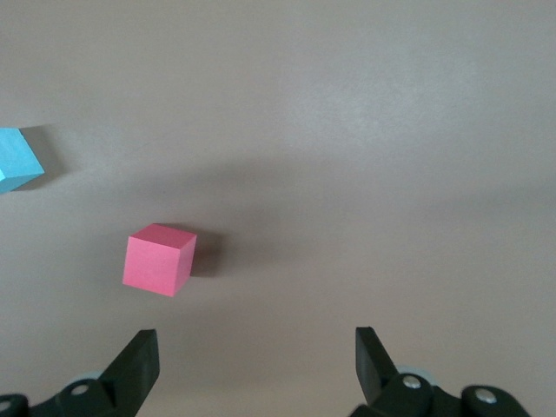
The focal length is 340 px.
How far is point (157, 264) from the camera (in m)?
0.377
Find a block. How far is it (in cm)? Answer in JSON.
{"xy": [159, 256], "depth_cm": 37.5}
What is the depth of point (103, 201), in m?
0.428
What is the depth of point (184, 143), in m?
0.406
